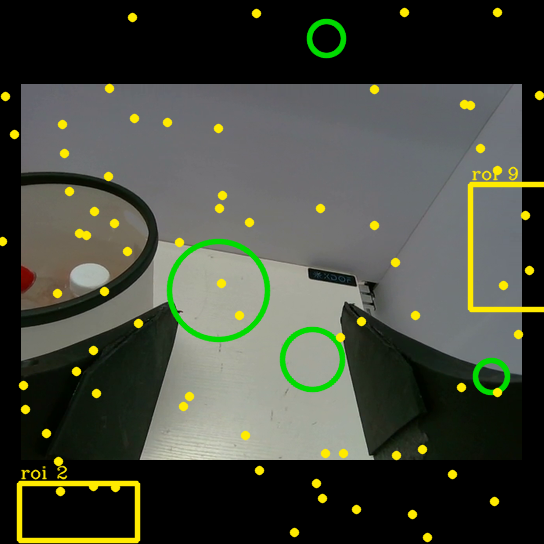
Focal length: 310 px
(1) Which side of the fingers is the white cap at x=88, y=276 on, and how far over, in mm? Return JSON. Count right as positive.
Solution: {"right_mm": -154}
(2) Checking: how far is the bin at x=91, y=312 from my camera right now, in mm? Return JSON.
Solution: {"answer_mm": 250}
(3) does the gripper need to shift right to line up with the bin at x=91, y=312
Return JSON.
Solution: {"answer": false}
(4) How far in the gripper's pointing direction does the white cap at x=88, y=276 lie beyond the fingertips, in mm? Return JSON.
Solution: {"answer_mm": 85}
